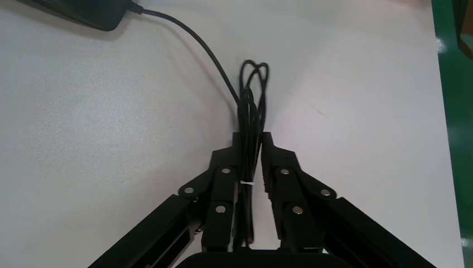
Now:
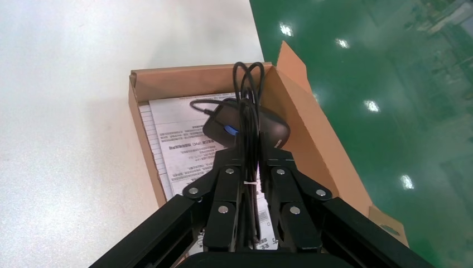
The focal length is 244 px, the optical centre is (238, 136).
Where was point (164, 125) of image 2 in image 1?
out of view
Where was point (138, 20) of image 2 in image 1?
out of view
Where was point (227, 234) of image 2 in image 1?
on the gripper
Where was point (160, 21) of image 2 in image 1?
out of view
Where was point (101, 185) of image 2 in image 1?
out of view
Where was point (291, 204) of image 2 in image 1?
on the gripper
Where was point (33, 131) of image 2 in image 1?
out of view
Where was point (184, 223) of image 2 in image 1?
on the gripper
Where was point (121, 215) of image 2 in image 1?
out of view
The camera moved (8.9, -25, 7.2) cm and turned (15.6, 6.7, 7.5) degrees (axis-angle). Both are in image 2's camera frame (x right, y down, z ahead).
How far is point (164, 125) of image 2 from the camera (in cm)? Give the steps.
Match in image 1: out of view, so can't triangulate
Estimated depth: about 26.8 cm
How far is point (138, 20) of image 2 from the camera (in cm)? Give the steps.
Match in image 1: out of view, so can't triangulate
Estimated depth: about 32.4 cm
